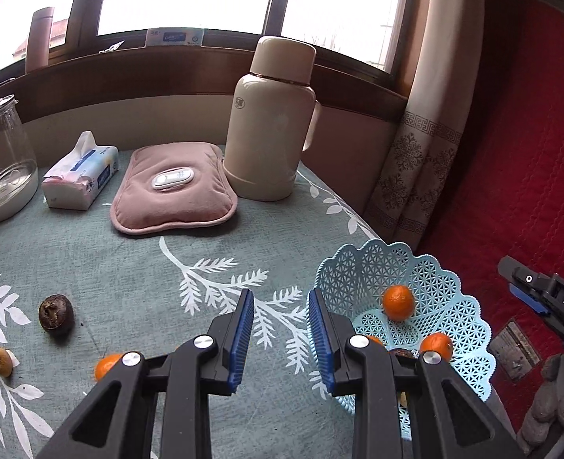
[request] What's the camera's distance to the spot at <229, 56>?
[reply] 17.0 in
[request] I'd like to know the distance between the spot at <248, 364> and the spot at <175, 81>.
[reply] 21.0 in
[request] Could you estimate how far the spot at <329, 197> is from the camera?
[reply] 16.4 in
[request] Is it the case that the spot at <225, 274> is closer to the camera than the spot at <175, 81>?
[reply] yes
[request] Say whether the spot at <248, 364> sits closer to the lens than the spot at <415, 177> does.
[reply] yes
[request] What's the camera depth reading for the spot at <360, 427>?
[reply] 1.8 in
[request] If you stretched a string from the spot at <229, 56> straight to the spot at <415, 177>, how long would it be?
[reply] 28.4 in
